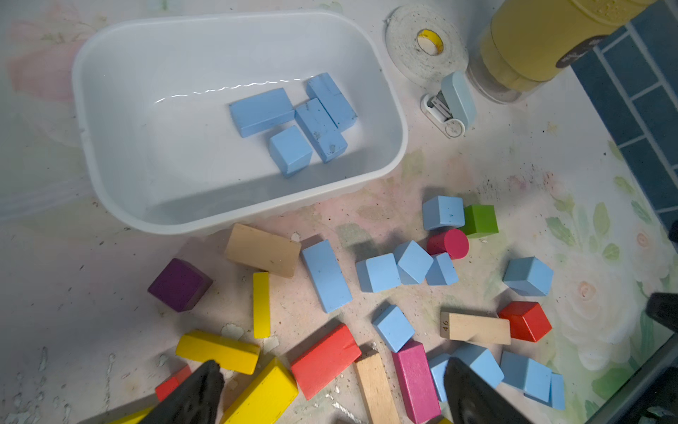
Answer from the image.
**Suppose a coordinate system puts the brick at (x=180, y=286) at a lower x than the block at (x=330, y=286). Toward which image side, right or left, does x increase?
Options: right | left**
right

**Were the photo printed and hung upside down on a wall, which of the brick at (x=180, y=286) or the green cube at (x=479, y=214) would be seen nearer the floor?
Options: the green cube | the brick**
the green cube

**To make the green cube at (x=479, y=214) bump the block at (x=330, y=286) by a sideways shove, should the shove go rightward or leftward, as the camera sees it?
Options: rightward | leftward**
leftward

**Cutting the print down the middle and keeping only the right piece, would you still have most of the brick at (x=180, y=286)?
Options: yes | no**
no

